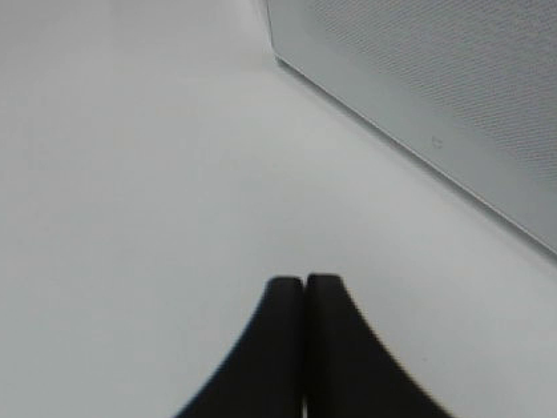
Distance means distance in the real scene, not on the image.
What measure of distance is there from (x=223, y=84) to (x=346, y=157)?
0.432ft

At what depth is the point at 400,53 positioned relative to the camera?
400 mm

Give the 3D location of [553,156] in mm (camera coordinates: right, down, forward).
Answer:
(146, -28, 344)

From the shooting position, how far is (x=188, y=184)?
47.8cm

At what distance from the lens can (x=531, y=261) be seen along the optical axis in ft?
1.334

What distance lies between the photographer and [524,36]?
0.311 metres

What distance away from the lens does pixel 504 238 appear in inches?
16.48

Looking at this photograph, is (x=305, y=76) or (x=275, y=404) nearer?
(x=275, y=404)

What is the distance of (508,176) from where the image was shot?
38.8 cm

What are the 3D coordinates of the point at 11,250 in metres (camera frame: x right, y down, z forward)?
(-0.181, 0.028, 0.459)

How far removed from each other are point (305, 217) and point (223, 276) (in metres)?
0.068

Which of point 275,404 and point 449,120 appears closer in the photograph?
point 275,404

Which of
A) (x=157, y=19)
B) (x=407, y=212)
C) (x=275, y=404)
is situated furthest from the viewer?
(x=157, y=19)

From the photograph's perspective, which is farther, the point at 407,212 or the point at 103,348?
the point at 407,212

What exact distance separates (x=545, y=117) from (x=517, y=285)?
11.5 cm

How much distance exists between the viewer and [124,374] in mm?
395

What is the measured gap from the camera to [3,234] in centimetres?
46.9

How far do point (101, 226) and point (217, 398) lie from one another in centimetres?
40.0

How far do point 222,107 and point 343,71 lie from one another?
0.108 metres

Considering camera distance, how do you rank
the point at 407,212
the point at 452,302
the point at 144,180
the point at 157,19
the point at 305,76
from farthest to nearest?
1. the point at 157,19
2. the point at 305,76
3. the point at 144,180
4. the point at 407,212
5. the point at 452,302

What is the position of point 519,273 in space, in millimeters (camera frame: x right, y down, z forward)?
(147, 39, 403)

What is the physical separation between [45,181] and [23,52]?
168mm

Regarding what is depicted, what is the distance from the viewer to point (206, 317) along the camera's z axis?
0.410m
